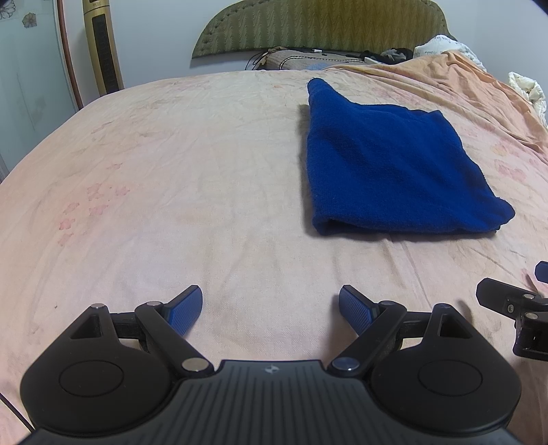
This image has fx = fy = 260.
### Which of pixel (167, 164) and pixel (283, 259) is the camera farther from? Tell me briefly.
It's pixel (167, 164).

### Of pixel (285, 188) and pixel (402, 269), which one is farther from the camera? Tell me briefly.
That would be pixel (285, 188).

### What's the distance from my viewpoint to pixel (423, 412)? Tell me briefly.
0.039 metres.

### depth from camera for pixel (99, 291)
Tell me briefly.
Depth: 0.155 metres.

